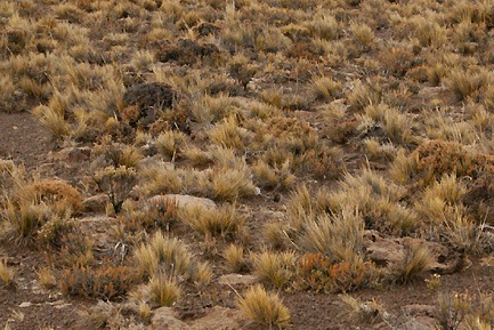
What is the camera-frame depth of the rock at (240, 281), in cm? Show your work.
Edges: (217, 281), (259, 281)
True span across the view ≈ 35.6 cm
Span in pixels = 259 - 217 = 42 px
Focal length ≈ 780 px
Depth = focal length · true span / span in pixels = 780 · 35.6 / 42 = 661.1 cm
